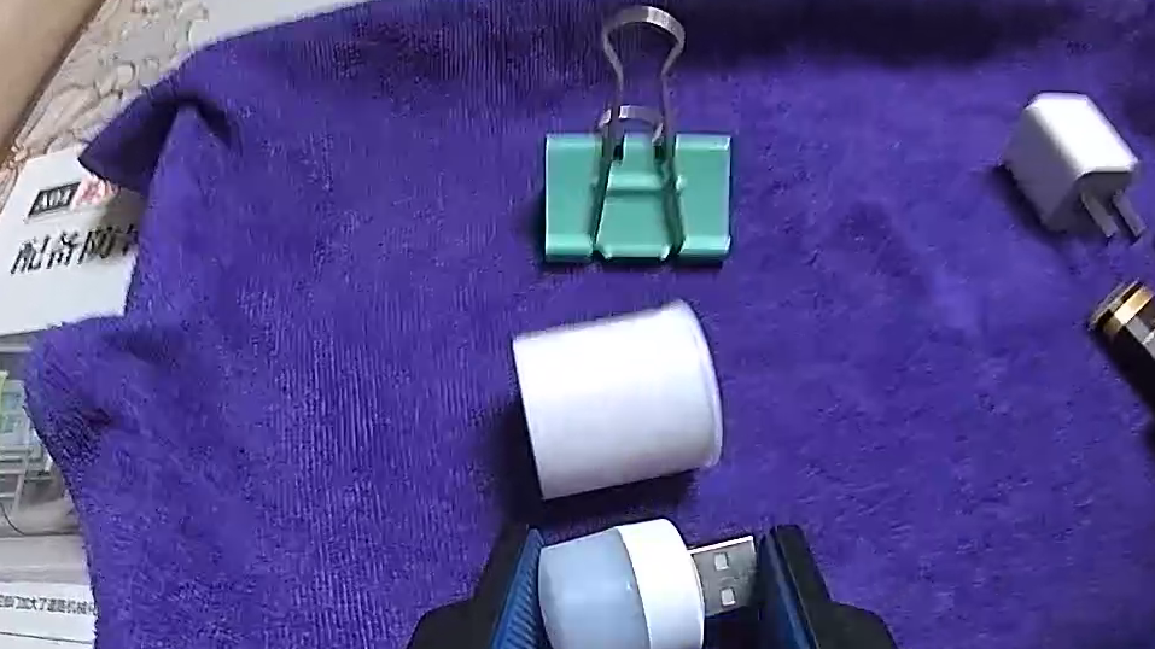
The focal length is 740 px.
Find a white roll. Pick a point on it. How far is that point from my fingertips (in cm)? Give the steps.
Where the fingertips would meet: pixel (648, 553), depth ~ 13.1 cm
White roll: pixel (617, 398), depth ~ 11.7 cm
Forward = object depth - fingertip depth = 11.7 - 13.1 = -1.4 cm
Right of the fingertips ~ -0.5 cm
Down from the fingertips ~ -2.9 cm
Straight-line distance = sqrt(forward**2 + right**2 + down**2) = sqrt((-1.4)**2 + (-0.5)**2 + (-2.9)**2) = 3.3 cm
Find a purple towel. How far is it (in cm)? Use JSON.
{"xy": [289, 443], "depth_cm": 13.5}
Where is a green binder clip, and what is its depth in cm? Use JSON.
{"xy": [631, 192], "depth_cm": 16.0}
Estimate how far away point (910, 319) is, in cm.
16.1
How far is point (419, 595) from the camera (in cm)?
12.3
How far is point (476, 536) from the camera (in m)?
0.130
